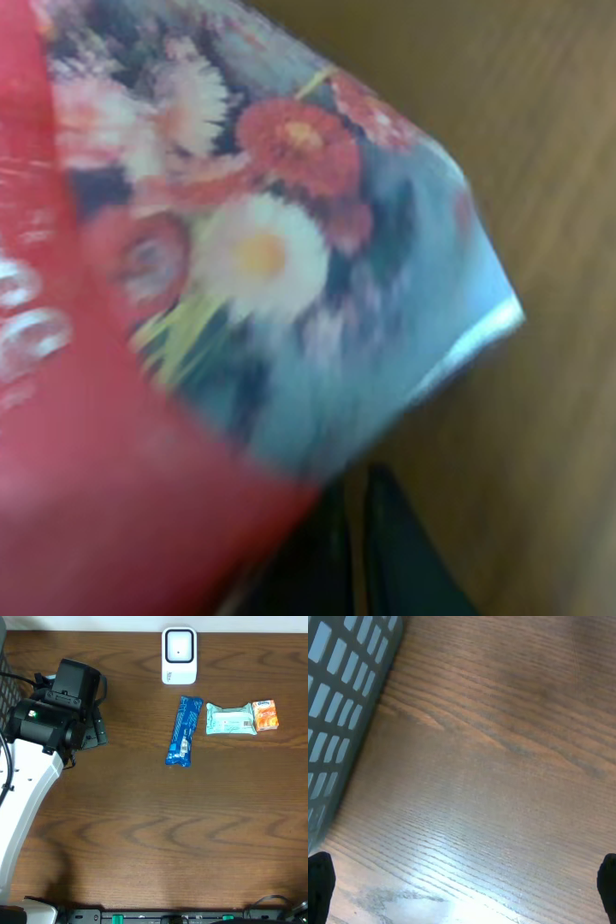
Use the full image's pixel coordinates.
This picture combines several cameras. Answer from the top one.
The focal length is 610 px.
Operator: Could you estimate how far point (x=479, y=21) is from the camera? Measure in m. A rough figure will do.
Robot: 0.13 m
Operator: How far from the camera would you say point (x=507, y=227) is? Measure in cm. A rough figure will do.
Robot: 12 cm
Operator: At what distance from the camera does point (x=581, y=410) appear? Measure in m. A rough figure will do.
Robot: 0.10 m
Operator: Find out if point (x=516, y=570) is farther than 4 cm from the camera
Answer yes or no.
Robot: yes
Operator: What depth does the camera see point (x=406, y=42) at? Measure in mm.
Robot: 135 mm
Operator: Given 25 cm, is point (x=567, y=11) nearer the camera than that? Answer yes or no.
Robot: yes
